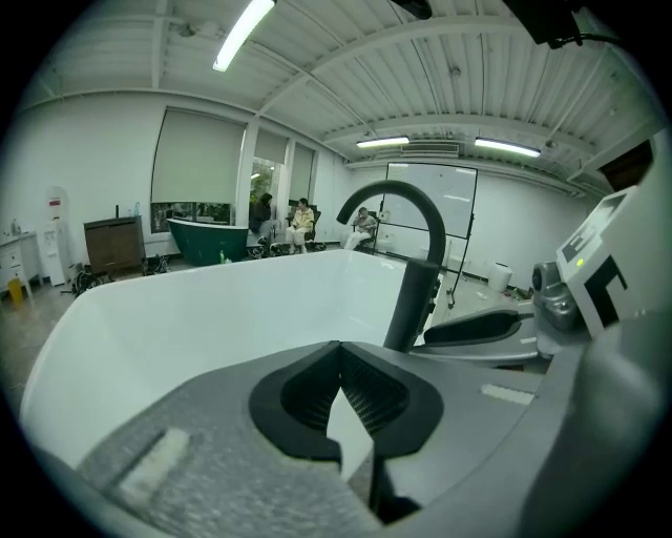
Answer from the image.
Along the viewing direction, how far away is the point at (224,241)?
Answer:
Roughly 1.98 m.
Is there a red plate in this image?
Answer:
no
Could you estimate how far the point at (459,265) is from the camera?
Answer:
Estimated at 2.78 m.
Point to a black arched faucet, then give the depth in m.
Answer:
(437,238), 0.20 m
